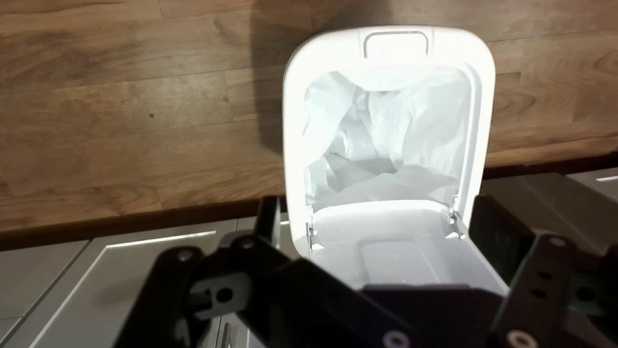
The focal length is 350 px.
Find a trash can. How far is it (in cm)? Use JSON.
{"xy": [389, 85], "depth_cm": 62.0}
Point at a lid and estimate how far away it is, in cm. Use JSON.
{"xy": [376, 54], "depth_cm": 48.4}
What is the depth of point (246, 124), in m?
1.10
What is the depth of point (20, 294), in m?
0.84
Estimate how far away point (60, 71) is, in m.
0.99
